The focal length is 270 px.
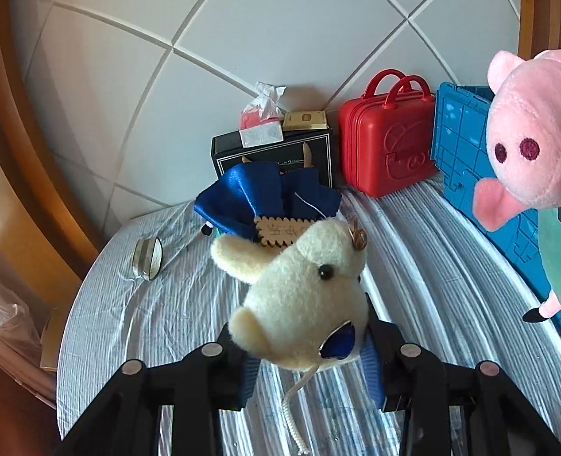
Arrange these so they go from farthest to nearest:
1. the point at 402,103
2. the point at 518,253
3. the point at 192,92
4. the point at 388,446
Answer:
the point at 192,92, the point at 402,103, the point at 518,253, the point at 388,446

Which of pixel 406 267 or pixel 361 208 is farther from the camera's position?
pixel 361 208

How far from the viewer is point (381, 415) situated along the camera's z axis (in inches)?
12.40

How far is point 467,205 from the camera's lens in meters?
0.514

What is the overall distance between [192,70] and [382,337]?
67.5 centimetres

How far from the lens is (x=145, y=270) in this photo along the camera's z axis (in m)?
0.548

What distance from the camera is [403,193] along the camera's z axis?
0.654 meters

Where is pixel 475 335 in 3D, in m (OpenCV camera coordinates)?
(0.338, 0.192, 0.360)

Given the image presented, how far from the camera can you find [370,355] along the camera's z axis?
79 mm

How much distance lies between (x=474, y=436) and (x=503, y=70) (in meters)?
0.168

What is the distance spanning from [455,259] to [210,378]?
0.563m

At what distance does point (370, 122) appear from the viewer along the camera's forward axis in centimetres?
50.8

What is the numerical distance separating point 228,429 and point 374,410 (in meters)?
0.229

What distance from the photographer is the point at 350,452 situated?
28.4cm

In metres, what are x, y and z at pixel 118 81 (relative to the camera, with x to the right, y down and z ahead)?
(-0.416, -0.362, 0.522)

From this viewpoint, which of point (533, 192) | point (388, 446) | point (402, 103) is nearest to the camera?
point (533, 192)

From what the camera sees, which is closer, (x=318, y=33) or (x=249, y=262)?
(x=249, y=262)

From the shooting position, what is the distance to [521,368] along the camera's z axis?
0.283m

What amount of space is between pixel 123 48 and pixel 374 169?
0.676 m

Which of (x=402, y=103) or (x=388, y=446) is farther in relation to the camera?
(x=402, y=103)

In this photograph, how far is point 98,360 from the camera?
447mm

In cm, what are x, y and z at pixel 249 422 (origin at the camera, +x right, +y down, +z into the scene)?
(-5.6, 30.0, 34.3)

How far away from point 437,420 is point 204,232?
637 mm
